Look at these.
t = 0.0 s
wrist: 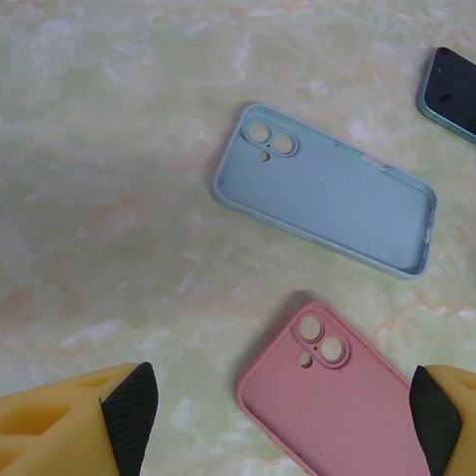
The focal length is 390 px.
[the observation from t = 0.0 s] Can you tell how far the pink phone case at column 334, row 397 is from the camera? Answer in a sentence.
From the lens, the pink phone case at column 334, row 397 is about 8.8 inches away.
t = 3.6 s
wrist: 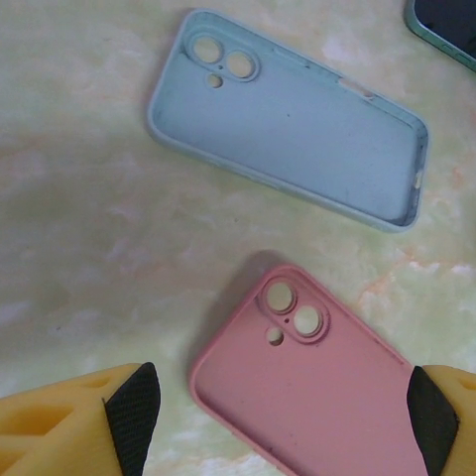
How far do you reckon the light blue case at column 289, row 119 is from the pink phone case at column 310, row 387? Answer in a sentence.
As the crow flies, the light blue case at column 289, row 119 to the pink phone case at column 310, row 387 is 5.3 inches.
